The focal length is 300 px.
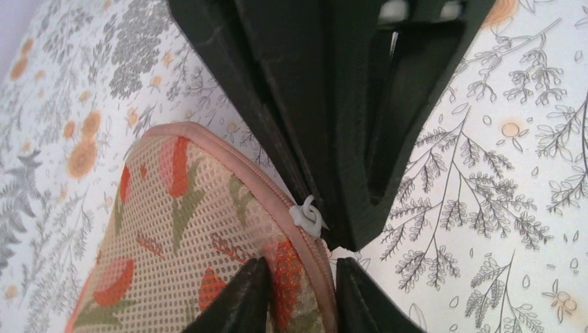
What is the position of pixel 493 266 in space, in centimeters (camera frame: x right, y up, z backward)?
(10.9, -5.5, -16.3)

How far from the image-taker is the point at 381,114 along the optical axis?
8.5 centimetres

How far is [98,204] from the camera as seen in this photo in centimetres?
29.9

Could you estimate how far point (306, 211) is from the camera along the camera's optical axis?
0.079m

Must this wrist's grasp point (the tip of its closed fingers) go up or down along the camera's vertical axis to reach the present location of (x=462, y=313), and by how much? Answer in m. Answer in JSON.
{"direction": "down", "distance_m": 0.047}

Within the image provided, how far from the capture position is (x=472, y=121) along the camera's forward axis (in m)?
0.190

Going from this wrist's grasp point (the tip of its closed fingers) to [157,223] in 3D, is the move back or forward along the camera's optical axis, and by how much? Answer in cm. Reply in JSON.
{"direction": "forward", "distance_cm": 3.7}

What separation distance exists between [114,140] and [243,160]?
0.933 feet

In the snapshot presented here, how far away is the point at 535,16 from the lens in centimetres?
19.3

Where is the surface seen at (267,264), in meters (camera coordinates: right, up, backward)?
(-0.008, -0.029, -0.088)

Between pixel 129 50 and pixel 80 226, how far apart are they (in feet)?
0.681

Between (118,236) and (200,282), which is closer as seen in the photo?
(200,282)

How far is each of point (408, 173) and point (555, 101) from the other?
0.304ft

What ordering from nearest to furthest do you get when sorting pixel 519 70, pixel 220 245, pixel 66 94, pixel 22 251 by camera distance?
pixel 220 245 → pixel 519 70 → pixel 22 251 → pixel 66 94

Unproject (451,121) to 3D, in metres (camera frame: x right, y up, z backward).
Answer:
(0.101, 0.029, -0.194)

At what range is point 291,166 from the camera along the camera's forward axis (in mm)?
77

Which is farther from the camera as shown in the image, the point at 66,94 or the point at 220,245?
the point at 66,94

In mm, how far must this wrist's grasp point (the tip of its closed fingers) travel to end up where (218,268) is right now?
35

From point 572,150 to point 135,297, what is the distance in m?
0.241

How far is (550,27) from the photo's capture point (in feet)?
0.616

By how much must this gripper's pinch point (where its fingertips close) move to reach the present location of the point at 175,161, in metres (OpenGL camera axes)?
(-0.049, 0.036, -0.023)

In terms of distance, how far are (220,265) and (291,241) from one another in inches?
1.74

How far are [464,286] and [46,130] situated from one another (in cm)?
47.5

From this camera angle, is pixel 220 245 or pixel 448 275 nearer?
pixel 220 245

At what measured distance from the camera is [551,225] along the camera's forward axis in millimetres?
159

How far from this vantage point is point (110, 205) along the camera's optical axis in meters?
0.291

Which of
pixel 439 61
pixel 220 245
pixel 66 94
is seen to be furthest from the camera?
pixel 66 94
